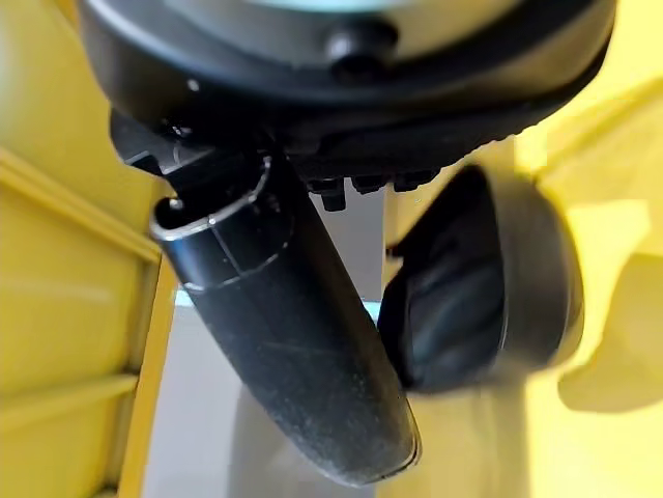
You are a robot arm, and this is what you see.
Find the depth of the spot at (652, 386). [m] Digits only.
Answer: 0.111
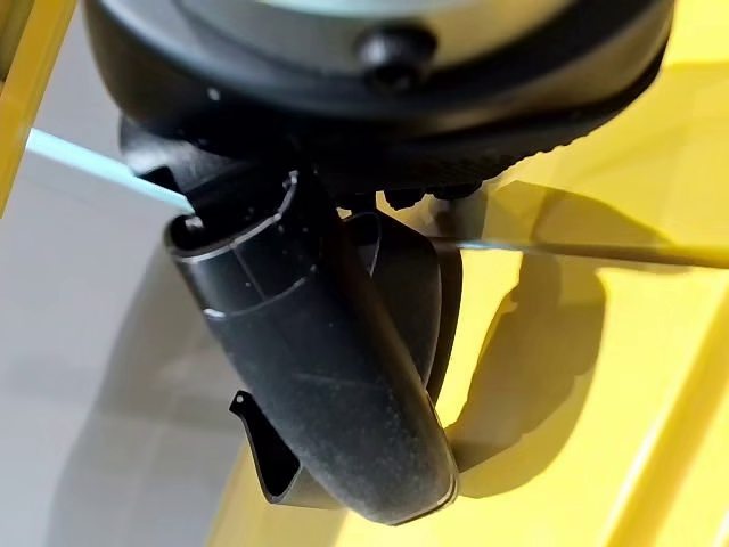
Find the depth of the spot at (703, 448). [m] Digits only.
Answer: 0.064
